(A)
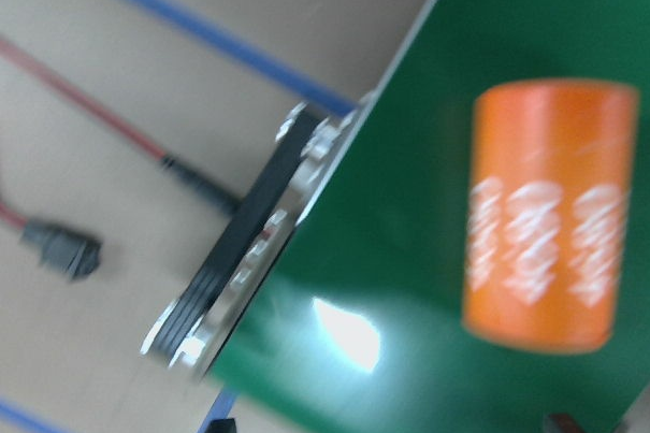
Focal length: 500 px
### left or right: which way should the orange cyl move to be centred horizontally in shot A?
left

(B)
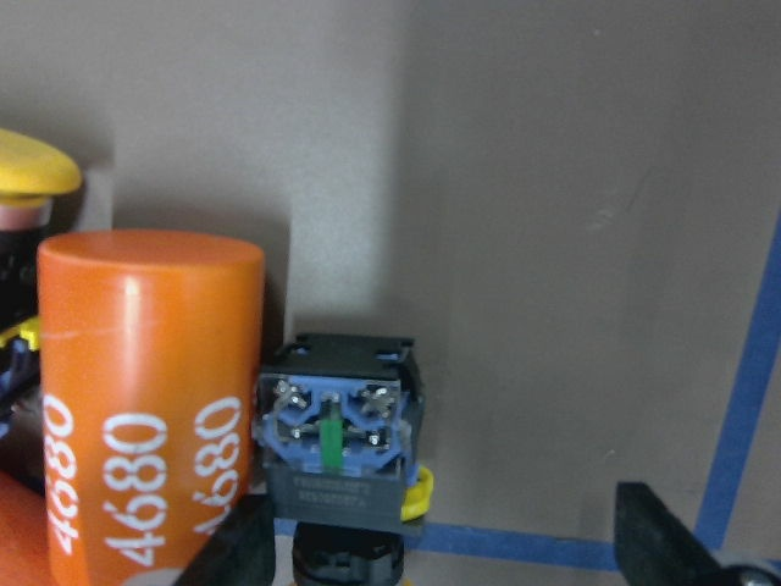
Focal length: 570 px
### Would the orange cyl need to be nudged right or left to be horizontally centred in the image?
right

